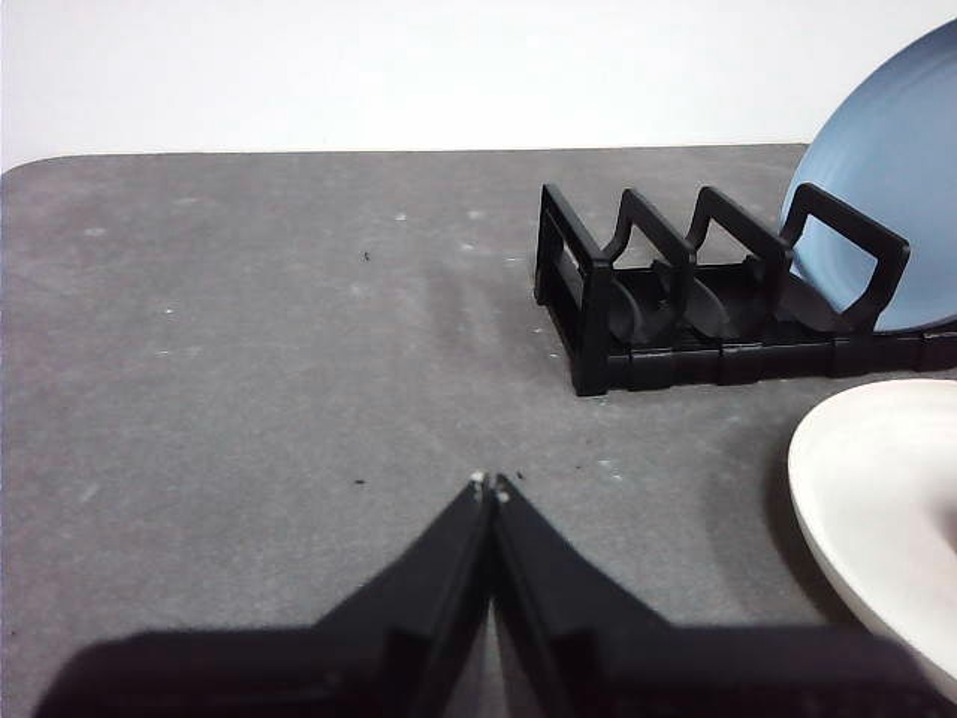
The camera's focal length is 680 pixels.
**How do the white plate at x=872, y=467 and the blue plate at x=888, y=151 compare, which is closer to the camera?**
white plate

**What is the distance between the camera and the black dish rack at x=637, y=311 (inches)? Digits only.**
15.5

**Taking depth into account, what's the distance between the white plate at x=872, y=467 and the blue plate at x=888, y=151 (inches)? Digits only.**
9.3

